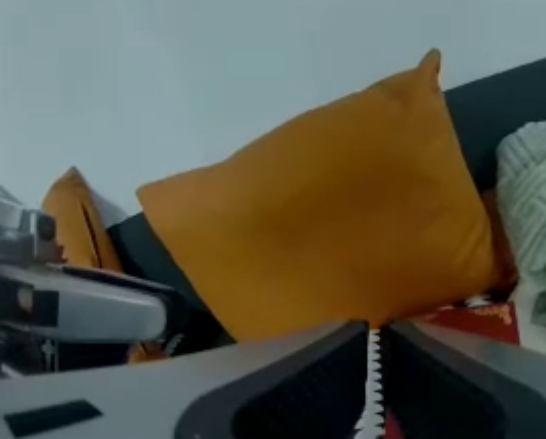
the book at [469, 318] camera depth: 14.1 inches
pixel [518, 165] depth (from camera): 13.4 inches
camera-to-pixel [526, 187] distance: 12.6 inches
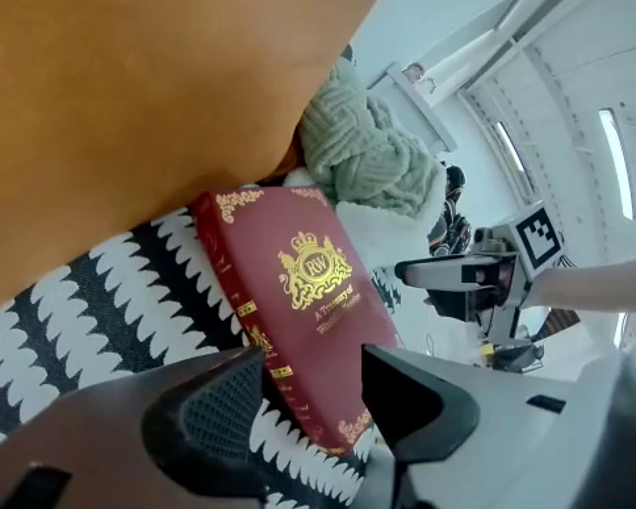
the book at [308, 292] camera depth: 7.7 inches
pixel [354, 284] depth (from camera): 9.5 inches
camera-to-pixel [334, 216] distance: 10.8 inches
